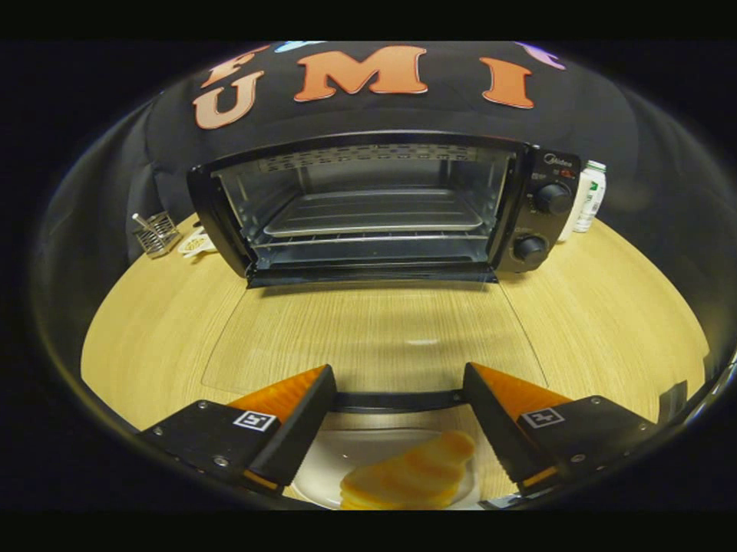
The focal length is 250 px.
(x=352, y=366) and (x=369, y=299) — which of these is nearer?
(x=352, y=366)

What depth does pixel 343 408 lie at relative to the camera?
0.165 meters

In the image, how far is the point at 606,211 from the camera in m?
0.573

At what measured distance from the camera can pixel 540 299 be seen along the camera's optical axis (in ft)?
0.809

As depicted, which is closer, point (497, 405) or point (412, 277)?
point (497, 405)

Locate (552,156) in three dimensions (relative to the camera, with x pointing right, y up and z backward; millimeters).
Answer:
(148, 120, -143)

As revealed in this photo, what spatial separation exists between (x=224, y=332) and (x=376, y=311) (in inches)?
7.21

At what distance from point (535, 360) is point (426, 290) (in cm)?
14.7

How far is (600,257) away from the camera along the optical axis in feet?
0.994

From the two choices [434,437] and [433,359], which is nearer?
[434,437]

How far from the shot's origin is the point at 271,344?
23.7 cm

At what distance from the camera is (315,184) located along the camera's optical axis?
43.3 centimetres

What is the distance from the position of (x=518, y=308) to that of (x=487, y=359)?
0.283 feet

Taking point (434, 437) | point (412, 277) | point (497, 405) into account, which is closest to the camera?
point (497, 405)

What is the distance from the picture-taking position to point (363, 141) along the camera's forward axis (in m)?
0.172

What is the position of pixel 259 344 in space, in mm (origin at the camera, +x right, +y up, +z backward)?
(-116, -80, -238)

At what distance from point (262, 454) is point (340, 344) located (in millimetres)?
174

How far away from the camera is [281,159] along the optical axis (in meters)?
0.191

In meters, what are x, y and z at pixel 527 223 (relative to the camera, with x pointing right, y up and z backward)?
(0.151, 0.061, -0.201)

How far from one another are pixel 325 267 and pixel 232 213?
13.0 centimetres

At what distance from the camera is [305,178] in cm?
42.3

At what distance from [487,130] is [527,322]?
0.652 m

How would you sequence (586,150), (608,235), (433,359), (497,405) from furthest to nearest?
1. (586,150)
2. (608,235)
3. (433,359)
4. (497,405)
